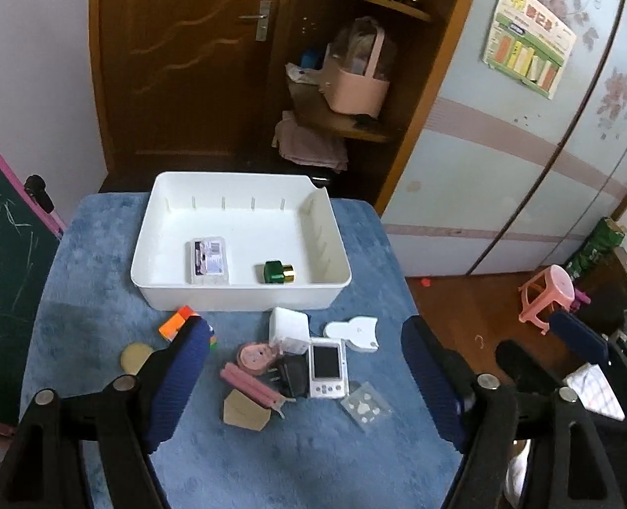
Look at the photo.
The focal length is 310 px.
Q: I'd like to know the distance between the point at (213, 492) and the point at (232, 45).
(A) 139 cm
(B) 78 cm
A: A
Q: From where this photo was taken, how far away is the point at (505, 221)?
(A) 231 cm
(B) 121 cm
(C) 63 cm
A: B
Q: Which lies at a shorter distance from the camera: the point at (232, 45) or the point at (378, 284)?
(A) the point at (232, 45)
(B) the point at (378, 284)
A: B
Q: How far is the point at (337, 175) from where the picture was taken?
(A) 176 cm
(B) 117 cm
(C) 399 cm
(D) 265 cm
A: B
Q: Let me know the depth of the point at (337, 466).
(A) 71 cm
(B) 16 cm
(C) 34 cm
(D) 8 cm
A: C
